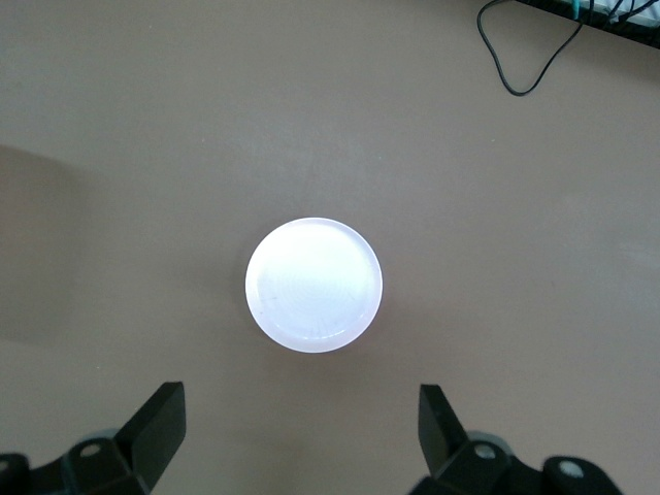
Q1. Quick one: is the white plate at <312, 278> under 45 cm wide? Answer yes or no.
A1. yes

